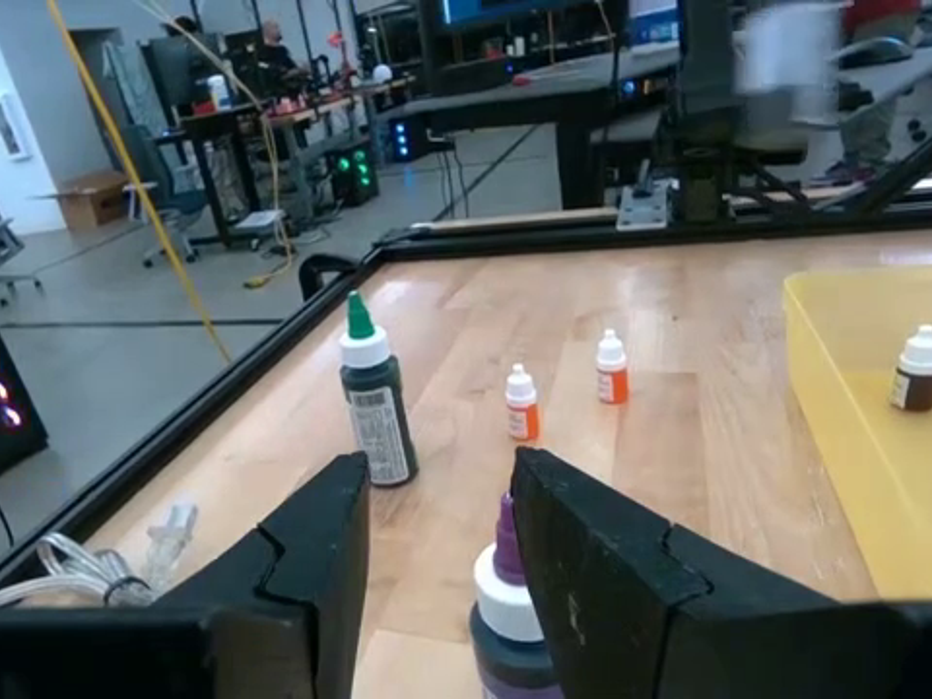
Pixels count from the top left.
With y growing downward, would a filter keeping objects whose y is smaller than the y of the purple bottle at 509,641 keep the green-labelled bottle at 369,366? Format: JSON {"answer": "yes"}
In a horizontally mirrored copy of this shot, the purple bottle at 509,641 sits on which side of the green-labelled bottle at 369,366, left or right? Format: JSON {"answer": "left"}
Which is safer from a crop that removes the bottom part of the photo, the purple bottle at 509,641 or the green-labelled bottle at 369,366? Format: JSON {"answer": "the green-labelled bottle"}
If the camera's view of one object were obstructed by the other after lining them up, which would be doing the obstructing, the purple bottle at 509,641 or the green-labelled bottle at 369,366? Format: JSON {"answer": "the purple bottle"}
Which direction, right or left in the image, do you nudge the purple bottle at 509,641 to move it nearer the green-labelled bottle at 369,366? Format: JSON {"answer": "left"}
